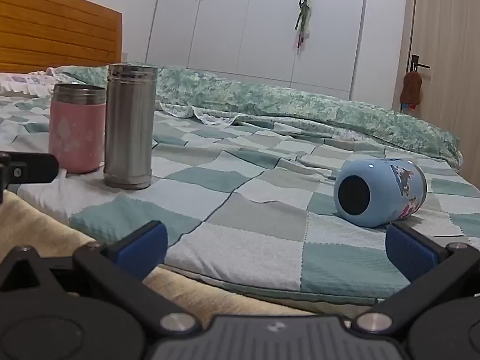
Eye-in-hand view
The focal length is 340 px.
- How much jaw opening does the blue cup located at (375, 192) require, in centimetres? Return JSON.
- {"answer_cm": 8}
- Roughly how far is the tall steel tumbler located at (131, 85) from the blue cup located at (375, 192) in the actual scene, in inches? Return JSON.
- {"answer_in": 12}
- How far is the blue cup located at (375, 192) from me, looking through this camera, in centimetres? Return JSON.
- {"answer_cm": 36}
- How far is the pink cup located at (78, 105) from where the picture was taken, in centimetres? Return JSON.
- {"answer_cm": 37}
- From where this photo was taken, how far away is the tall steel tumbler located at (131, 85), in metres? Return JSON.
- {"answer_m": 0.35}
